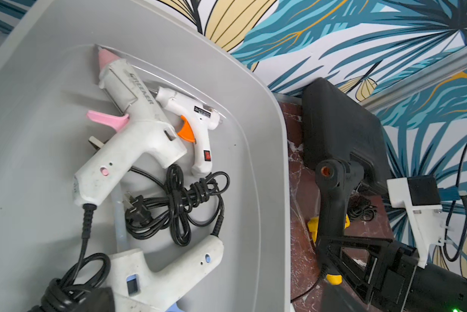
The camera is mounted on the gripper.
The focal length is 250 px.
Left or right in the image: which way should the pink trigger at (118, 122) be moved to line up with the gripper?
Right.
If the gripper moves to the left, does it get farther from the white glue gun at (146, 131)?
Nope.
